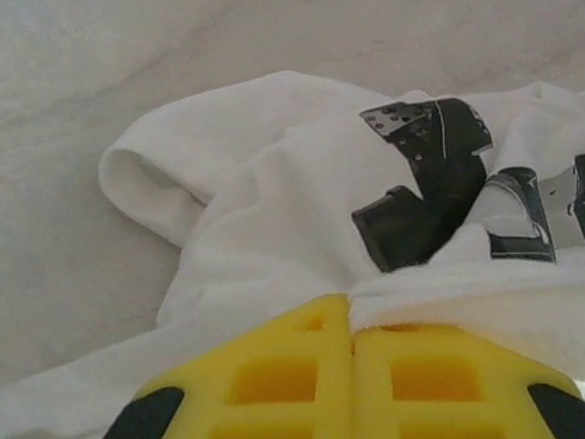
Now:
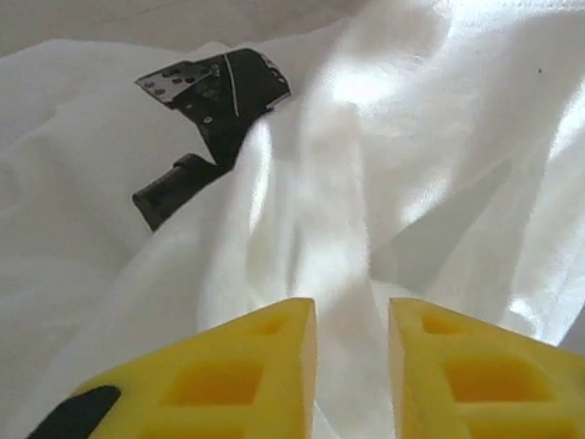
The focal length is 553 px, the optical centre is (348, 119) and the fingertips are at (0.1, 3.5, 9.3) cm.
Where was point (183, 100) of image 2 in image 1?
[398, 136]
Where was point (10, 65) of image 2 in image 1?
[252, 88]
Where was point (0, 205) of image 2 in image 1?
[240, 205]
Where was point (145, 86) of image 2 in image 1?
[367, 119]
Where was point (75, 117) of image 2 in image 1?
[304, 138]
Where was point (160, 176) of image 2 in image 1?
[375, 200]
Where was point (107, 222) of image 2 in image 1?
[327, 232]
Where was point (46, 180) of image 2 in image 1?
[281, 188]
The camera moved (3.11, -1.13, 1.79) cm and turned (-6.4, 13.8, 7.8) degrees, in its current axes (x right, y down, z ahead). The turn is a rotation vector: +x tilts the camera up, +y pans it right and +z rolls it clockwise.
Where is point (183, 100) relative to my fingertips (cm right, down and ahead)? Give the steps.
Same point in image 1: (398, 136)
Lens distortion: small
Corrected for the turn = (398, 136) rotated by (6.4, -13.8, -7.8) degrees = (262, 76)
Parallax in x = 262 - 183 = 79 px
Pixels from centre = 262 - 348 = -86 px
Depth = (focal length × move right - pixels from centre × move ahead) / parallax = (553 × 3.11 - (-86) × 1.79) / 79 = (1719.83 - (-153.94)) / 79 = 1873.77 / 79 = 23.7 cm
Right of the camera = (x - centre x) × depth / focal length = (183 - 348) × 23.7 / 553 = -7.1 cm
Down from the camera = (y - centre y) × depth / focal length = (100 - 119) × 23.7 / 553 = -0.8 cm
Offset = (right, down, depth) - fingertips = (-7.1, -0.8, 23.7) - (0.1, 3.5, 9.3) = (-7.2, -4.3, 14.4) cm
Between the fingers? no
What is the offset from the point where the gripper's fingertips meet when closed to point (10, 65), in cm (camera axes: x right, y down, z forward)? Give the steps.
Same point in image 1: (252, 88)
Lens distortion: small
Corrected for the turn = (252, 88) rotated by (6.4, -13.8, -7.8) degrees = (96, 45)
Parallax in x = 96 - 10 = 86 px
Pixels from centre = 96 - 348 = -252 px
Depth = (focal length × move right - pixels from centre × move ahead) / parallax = (553 × 3.11 - (-252) × 1.79) / 86 = (1719.83 - (-451.08)) / 86 = 2170.91 / 86 = 25.2 cm
Right of the camera ≈ -15.6 cm
Down from the camera ≈ -2.5 cm
Offset = (right, down, depth) - fingertips = (-15.6, -2.5, 25.2) - (0.1, 3.5, 9.3) = (-15.7, -6.0, 15.9) cm
Between the fingers? no
